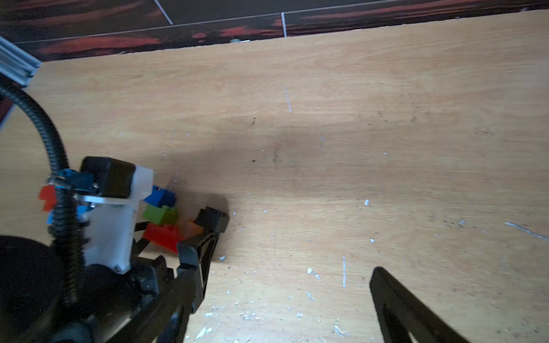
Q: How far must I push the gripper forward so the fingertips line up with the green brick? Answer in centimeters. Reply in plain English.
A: Close to 15 cm.
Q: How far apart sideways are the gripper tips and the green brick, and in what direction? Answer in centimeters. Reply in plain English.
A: 16 cm to the left, roughly.
